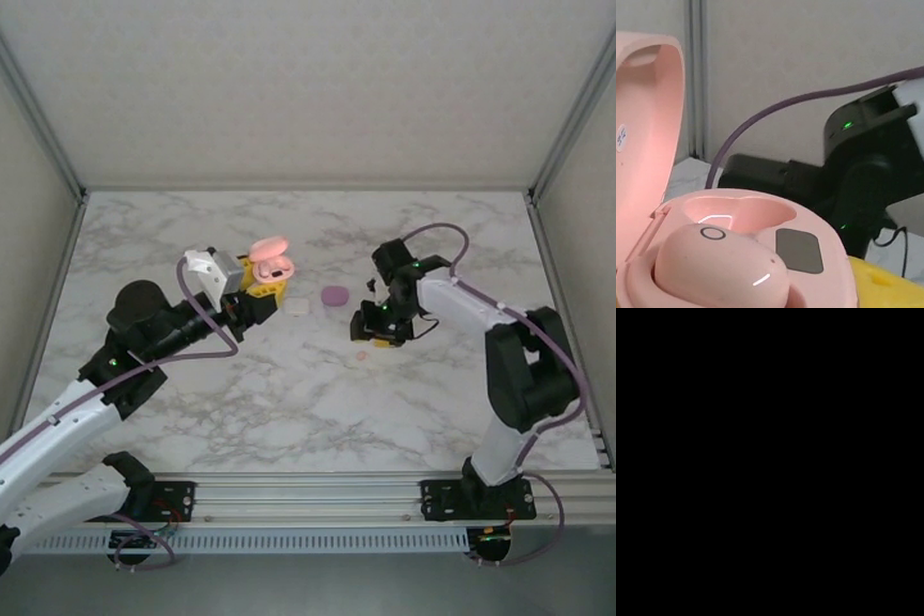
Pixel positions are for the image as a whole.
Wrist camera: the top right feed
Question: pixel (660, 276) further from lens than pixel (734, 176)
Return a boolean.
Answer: False

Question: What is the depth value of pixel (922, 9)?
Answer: 66.1 cm.

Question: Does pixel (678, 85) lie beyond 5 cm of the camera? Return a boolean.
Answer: True

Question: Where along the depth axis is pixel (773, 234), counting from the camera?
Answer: 8.1 cm.

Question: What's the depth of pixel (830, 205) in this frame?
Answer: 28.8 cm.

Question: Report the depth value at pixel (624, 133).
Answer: 8.0 cm.

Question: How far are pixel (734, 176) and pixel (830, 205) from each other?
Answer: 7.3 cm.

